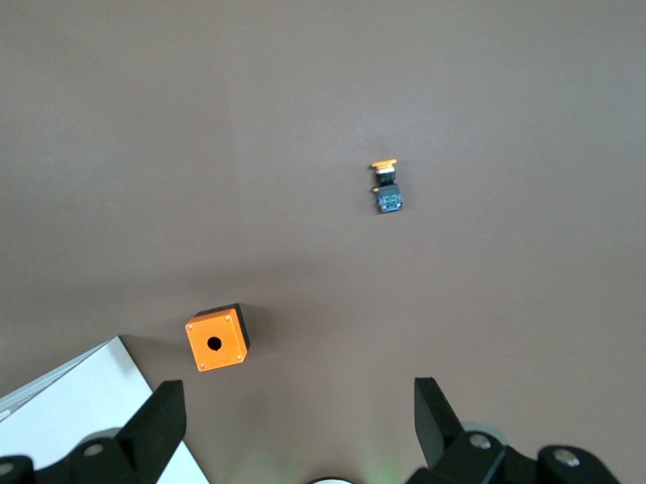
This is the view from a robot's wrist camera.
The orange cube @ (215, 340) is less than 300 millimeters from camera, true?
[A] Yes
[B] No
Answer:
[B] No
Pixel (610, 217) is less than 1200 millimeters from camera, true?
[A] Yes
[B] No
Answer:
[A] Yes
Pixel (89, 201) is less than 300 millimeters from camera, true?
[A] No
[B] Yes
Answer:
[A] No
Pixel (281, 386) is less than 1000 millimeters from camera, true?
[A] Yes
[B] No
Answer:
[A] Yes
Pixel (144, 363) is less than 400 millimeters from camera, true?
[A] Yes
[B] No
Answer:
[B] No
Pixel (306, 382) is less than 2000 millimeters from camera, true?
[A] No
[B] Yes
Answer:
[B] Yes
